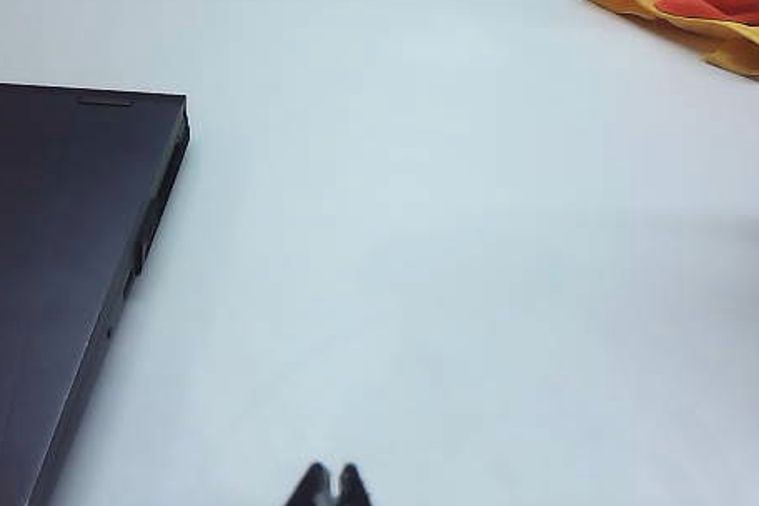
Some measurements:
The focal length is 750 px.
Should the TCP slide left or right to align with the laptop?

left

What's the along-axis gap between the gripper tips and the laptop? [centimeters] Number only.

18.2

